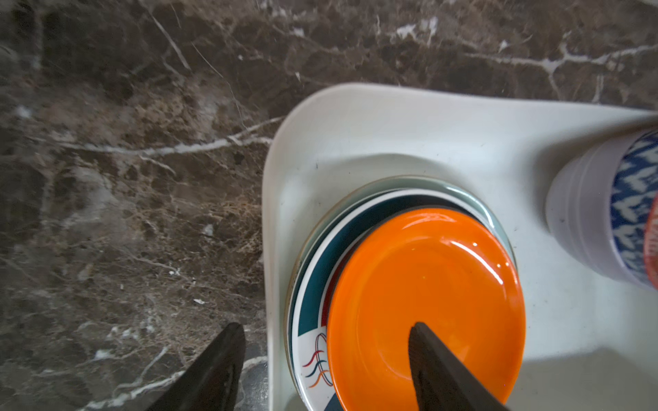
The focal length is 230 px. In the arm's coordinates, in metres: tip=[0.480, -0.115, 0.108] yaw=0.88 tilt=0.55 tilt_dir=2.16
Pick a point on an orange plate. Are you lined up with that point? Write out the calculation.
Orange plate: at (427, 285)
Going straight down, the gripper lands at: (308, 293)
Gap right in the picture ≈ 0.089 m
Gap up in the picture ≈ 0.001 m
Picture right, in the arm's axes = (cos(yaw), sin(yaw)) = (cos(0.88), sin(0.88)) = (0.637, 0.771)
Picture up, in the arm's axes = (-sin(yaw), cos(yaw)) = (-0.771, 0.637)
Move = gap right * picture right + gap up * picture up = 0.089 * (0.637, 0.771) + 0.001 * (-0.771, 0.637) = (0.056, 0.069) m
Target = tip + move = (0.480, -0.115) + (0.056, 0.069) = (0.536, -0.046) m
Distance to move = sqrt(0.056^2 + 0.069^2) = 0.089 m
Lined up (within 0.02 m)? 0.089 >= 0.02, so no
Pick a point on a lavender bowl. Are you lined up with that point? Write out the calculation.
Lavender bowl: at (583, 220)
Going straight down, the gripper lands at: (308, 293)
Gap right in the picture ≈ 0.215 m
Gap up in the picture ≈ 0.046 m
Picture right, in the arm's axes = (cos(yaw), sin(yaw)) = (cos(0.88), sin(0.88)) = (0.637, 0.771)
Picture up, in the arm's axes = (-sin(yaw), cos(yaw)) = (-0.771, 0.637)
Move = gap right * picture right + gap up * picture up = 0.215 * (0.637, 0.771) + 0.046 * (-0.771, 0.637) = (0.101, 0.195) m
Target = tip + move = (0.480, -0.115) + (0.101, 0.195) = (0.581, 0.080) m
Distance to move = sqrt(0.101^2 + 0.195^2) = 0.220 m
Lined up (within 0.02 m)? 0.220 >= 0.02, so no
